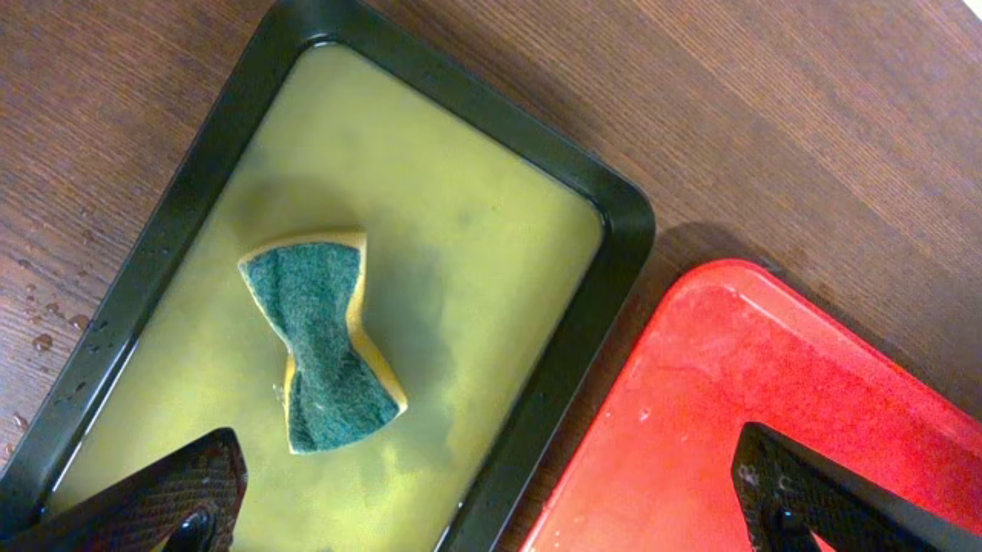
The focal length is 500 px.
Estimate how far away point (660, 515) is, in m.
0.296
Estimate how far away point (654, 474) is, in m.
0.292
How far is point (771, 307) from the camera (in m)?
0.298
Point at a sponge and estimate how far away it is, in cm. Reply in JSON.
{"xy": [304, 270], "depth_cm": 20.8}
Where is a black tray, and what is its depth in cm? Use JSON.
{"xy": [301, 23], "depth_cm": 21.3}
